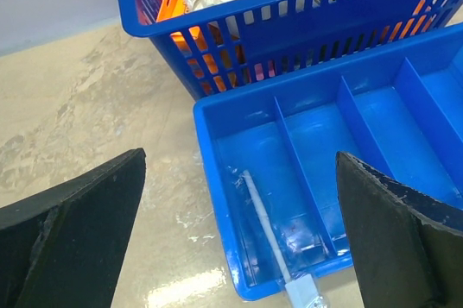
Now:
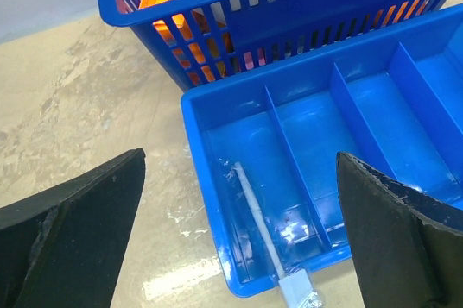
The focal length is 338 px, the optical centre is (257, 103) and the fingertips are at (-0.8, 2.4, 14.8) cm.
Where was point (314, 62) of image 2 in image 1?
[322, 75]
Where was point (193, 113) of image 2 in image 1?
[205, 121]
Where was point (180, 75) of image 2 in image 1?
[193, 84]
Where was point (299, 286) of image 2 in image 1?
[305, 290]
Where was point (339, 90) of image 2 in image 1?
[346, 102]
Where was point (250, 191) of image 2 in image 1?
[257, 199]
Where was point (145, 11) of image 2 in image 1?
[164, 23]
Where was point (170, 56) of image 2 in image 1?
[185, 66]
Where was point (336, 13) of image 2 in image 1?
[344, 28]
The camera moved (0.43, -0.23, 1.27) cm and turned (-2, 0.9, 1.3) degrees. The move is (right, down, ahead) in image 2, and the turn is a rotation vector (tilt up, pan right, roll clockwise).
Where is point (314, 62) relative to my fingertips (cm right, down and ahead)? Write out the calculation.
Same point in image 1: (322, 75)
Lens distortion: small
With the camera's turn undone = (322, 75) rotated by (2, -0.9, -1.3) degrees = (316, 62)
Shift in x = 316 - 314 = 2 px, too small to triangulate
Depth by eye ≈ 36.5 cm
Right of the camera = (x - centre x) * depth / focal length = (314 - 257) * 36.5 / 338 = 6.2 cm
Down from the camera = (y - centre y) * depth / focal length = (62 - 103) * 36.5 / 338 = -4.4 cm
Offset = (right, down, depth) - fingertips = (6.2, -4.4, 36.5) - (-0.8, 2.4, 14.8) = (7.0, -6.8, 21.7) cm
Between the fingers? no
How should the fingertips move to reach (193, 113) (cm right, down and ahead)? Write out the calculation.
Same point in image 1: (205, 121)
Lens distortion: small
With the camera's turn undone = (205, 121) rotated by (2, -0.9, -1.3) degrees = (200, 110)
Shift in x = 200 - 193 = 7 px, too small to triangulate
Depth by eye ≈ 34.1 cm
Right of the camera = (x - centre x) * depth / focal length = (193 - 257) * 34.1 / 338 = -6.5 cm
Down from the camera = (y - centre y) * depth / focal length = (113 - 103) * 34.1 / 338 = 1.0 cm
Offset = (right, down, depth) - fingertips = (-6.5, 1.0, 34.1) - (-0.8, 2.4, 14.8) = (-5.7, -1.4, 19.3) cm
Between the fingers? no
